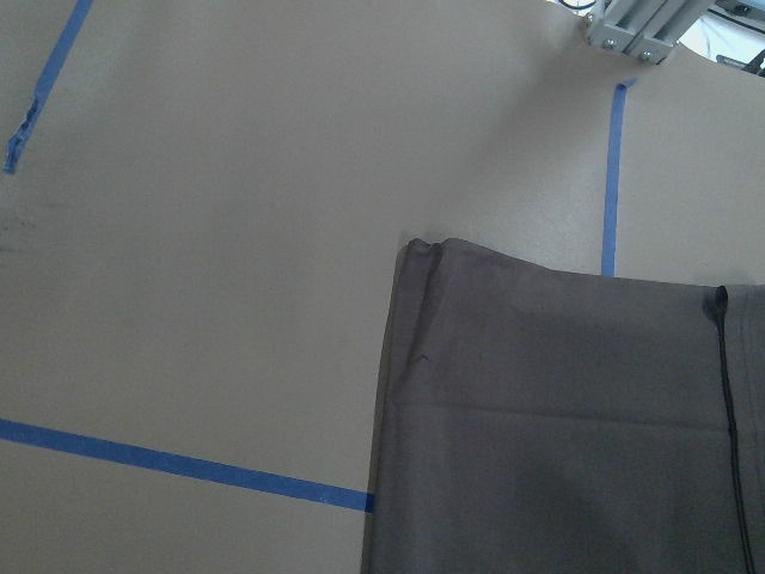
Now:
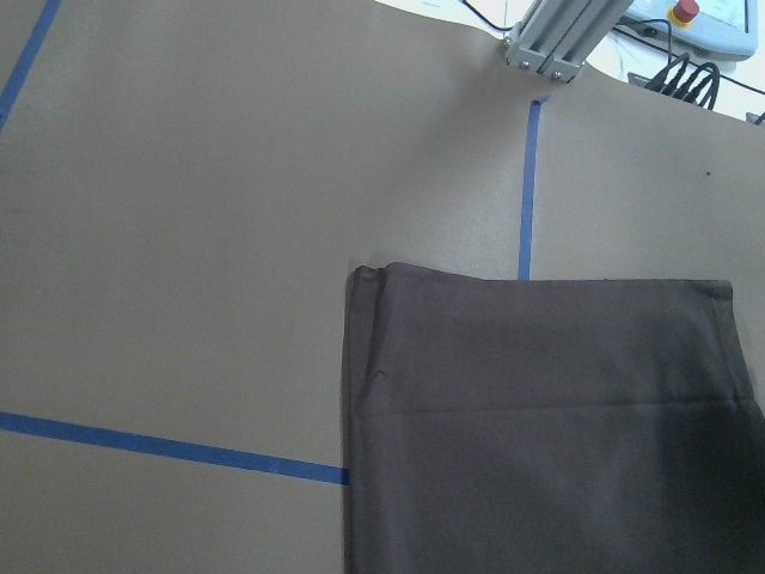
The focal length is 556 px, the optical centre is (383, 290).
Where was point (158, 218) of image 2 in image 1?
[202, 213]
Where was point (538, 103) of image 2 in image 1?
[623, 87]
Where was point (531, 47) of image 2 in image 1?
[618, 23]
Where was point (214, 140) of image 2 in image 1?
[264, 128]
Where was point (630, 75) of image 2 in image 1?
[719, 59]
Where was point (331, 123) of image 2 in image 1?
[392, 110]
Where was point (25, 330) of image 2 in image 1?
[58, 335]
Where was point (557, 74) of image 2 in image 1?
[646, 55]
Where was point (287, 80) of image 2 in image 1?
[344, 62]
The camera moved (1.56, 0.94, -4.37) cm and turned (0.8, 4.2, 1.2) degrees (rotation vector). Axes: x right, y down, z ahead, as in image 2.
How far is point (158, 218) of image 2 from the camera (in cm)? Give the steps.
In image 1: (202, 213)
Lens distortion: small
With the camera's turn undone = (202, 213) rotated by (-0.8, -4.2, -1.2) degrees = (155, 223)
Shift in y = 223 - 218 = 5 px, too small to triangulate
Estimated depth ~ 38.9 cm
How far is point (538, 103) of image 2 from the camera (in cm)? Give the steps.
In image 1: (623, 87)
Lens distortion: small
With the camera's turn undone = (623, 87) rotated by (-0.8, -4.2, -1.2) degrees = (571, 97)
Shift in x = 571 - 538 = 33 px
Pixels from centre = 571 - 383 = 188 px
Depth = (focal length * move right - pixels from centre * move ahead) / shift = (556 * 1.56 - 188 * (-4.37)) / 33 = (867.36 - (-821.56)) / 33 = 1688.92 / 33 = 51.2 cm
